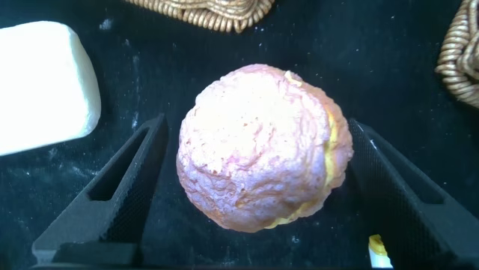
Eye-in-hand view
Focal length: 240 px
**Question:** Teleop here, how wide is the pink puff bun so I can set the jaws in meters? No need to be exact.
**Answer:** 0.07

